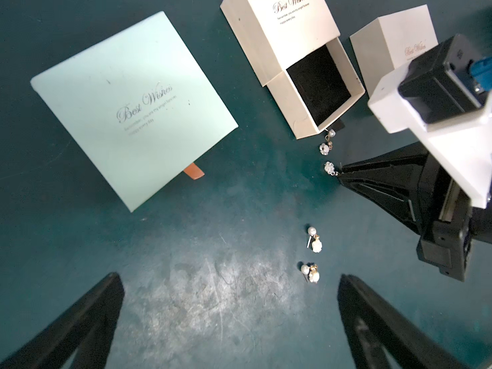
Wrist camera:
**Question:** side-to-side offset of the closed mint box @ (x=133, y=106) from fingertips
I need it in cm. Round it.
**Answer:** It comes to 6 cm left.

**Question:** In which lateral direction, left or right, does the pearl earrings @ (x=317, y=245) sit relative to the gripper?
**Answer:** The answer is right.

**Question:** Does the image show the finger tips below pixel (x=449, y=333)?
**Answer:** No.

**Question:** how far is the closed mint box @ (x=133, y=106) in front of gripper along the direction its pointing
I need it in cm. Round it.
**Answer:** The closed mint box @ (x=133, y=106): 8 cm.

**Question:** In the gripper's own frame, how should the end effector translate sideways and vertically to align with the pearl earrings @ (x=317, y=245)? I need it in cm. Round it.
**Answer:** The gripper should go 8 cm right and 8 cm down.

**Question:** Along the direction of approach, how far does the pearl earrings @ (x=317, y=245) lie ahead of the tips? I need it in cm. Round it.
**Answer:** About 10 cm, forward only.

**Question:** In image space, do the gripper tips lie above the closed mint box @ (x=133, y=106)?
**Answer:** No.

